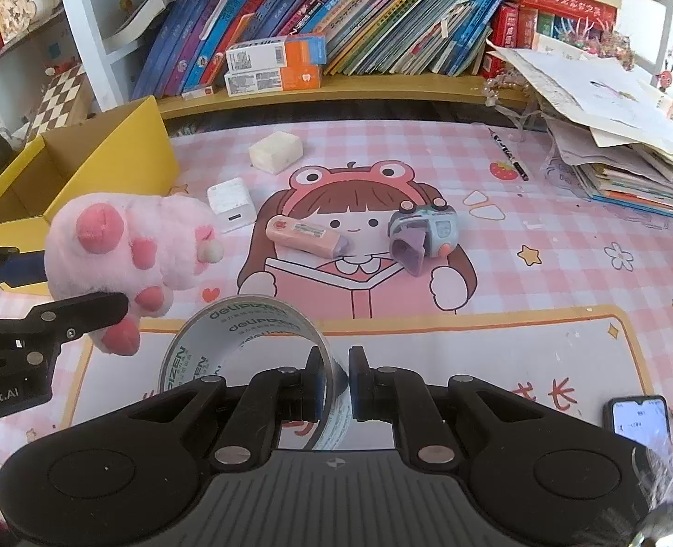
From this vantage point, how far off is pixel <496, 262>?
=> Close to 29.3 centimeters.
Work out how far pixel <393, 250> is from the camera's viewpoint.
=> About 28.8 centimeters from the camera.
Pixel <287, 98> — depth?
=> It's 46.8 centimeters away.
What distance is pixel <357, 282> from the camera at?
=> Close to 28.9 centimeters.
